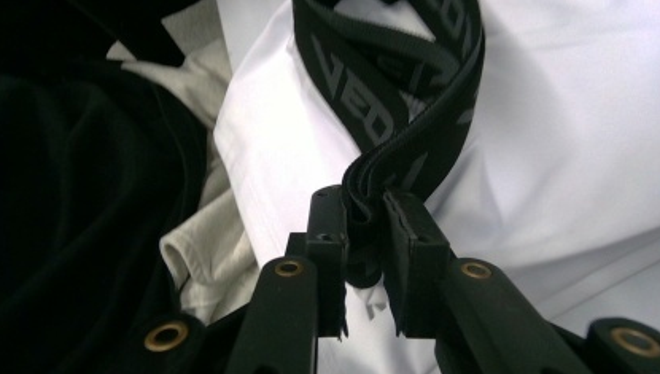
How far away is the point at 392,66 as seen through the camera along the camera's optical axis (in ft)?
0.449

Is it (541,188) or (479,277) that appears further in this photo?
(541,188)

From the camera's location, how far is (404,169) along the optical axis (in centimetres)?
10.4

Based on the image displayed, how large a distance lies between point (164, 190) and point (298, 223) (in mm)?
149

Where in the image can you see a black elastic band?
(404,93)

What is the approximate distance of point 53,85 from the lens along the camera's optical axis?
30.2cm

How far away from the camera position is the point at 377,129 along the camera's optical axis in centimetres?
14.0

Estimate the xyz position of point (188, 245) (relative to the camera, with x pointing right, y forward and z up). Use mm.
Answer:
(-99, 240, -41)

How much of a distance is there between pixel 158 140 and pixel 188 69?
0.114 metres

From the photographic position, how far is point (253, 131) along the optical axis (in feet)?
0.652

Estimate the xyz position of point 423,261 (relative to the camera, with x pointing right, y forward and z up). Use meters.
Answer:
(0.019, 0.070, -0.015)

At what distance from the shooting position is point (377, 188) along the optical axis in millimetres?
99

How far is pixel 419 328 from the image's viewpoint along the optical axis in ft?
0.241

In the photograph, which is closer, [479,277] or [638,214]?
[479,277]

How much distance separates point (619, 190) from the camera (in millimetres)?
118

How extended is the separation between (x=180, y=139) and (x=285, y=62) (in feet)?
0.449

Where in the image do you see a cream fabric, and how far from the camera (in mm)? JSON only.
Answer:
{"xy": [205, 253], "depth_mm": 245}

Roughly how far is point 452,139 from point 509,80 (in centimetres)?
6.8

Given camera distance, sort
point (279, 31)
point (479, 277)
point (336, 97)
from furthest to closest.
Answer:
point (279, 31), point (336, 97), point (479, 277)
